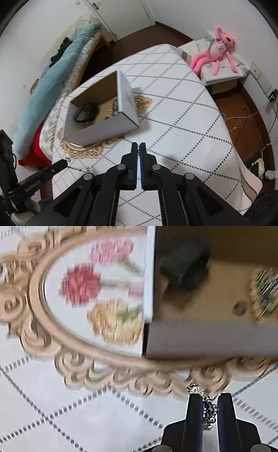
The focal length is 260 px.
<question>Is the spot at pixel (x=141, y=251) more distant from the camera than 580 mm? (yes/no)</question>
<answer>no</answer>
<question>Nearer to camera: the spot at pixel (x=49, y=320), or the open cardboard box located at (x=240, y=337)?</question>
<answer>open cardboard box located at (x=240, y=337)</answer>
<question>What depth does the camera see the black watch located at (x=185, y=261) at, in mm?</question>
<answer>200</answer>
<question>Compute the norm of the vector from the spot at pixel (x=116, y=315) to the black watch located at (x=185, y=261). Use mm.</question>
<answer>81</answer>
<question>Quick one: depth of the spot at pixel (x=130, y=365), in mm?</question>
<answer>225</answer>
